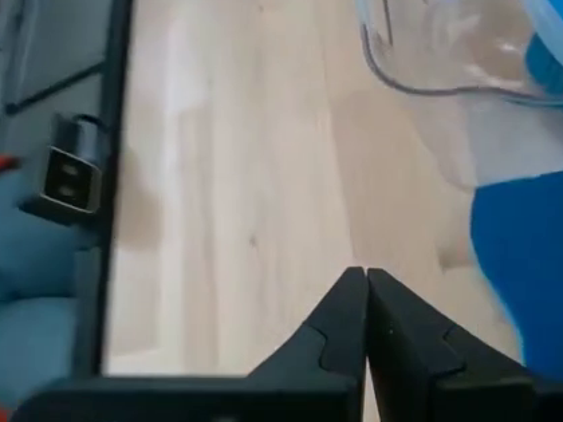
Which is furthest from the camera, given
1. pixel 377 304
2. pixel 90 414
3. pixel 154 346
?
pixel 154 346

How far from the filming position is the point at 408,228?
0.765ft

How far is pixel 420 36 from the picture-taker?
0.895 ft

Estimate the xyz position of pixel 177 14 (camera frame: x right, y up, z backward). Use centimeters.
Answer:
(-9.3, 18.0, -41.1)

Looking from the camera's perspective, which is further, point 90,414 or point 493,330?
point 493,330

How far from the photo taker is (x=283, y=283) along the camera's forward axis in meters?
0.259

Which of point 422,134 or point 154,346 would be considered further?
point 154,346

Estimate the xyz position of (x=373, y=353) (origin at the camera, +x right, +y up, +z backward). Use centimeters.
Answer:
(2.0, -3.0, -9.0)

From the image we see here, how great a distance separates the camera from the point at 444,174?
23.3 cm

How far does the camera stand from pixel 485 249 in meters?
0.202

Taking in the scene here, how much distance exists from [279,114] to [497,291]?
186mm

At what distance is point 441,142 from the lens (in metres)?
0.240

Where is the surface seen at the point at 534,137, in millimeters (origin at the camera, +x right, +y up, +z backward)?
(134, 39, -216)

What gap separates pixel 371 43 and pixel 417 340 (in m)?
0.264

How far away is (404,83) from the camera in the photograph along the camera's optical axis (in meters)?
0.266

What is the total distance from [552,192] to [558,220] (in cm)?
1.5

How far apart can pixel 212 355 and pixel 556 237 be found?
20.1 cm

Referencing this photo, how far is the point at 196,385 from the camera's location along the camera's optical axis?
3.7cm

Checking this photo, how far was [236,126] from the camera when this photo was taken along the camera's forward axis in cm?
32.4

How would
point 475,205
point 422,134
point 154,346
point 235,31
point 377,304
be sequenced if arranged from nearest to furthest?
1. point 377,304
2. point 475,205
3. point 422,134
4. point 154,346
5. point 235,31

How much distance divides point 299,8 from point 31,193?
23.4 cm

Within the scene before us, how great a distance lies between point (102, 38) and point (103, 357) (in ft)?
1.046

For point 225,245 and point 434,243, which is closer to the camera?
point 434,243
